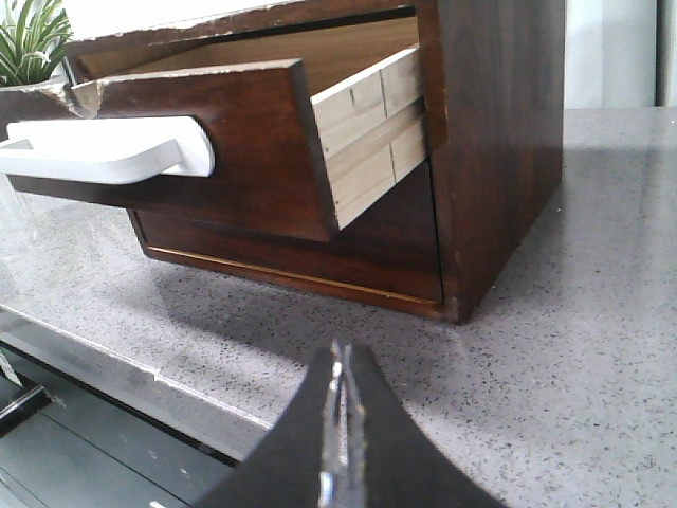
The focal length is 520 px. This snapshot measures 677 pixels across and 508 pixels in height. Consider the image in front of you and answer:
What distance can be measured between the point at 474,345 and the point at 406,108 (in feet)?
0.497

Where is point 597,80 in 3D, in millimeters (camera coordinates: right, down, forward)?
(335, -213, 688)

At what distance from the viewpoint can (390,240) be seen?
0.338m

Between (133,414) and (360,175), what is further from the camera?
(133,414)

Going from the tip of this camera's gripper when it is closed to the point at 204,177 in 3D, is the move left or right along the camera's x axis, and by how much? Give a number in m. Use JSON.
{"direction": "left", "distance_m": 0.069}

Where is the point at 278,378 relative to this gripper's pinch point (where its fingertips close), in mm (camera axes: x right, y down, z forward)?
(-41, 54, 212)

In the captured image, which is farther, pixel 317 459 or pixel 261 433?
pixel 261 433

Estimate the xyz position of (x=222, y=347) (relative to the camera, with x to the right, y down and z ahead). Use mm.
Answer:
(-85, 74, 369)

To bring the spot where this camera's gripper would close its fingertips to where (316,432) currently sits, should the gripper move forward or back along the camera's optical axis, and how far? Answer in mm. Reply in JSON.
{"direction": "back", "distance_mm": 38}

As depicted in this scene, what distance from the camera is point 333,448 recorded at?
0.079m

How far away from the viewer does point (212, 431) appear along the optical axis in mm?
337

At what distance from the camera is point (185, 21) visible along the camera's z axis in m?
0.335

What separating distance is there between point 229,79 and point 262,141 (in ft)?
0.092

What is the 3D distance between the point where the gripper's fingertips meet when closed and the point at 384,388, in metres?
0.027

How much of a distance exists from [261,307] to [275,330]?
0.036 m

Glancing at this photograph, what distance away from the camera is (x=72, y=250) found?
585 mm

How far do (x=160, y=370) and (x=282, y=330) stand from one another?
0.088 m

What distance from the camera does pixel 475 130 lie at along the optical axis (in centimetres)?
31.3

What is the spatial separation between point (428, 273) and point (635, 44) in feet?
1.695

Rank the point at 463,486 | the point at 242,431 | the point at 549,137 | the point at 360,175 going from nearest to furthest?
1. the point at 463,486
2. the point at 360,175
3. the point at 242,431
4. the point at 549,137

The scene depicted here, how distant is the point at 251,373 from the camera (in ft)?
1.115

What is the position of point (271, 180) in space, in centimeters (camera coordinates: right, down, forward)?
(-3.2, -2.8, 23.2)

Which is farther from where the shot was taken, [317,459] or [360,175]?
[360,175]

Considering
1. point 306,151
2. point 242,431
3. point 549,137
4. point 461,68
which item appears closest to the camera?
point 306,151

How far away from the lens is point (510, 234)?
397 mm

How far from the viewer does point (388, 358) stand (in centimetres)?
32.7

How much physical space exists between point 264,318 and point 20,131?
0.205m
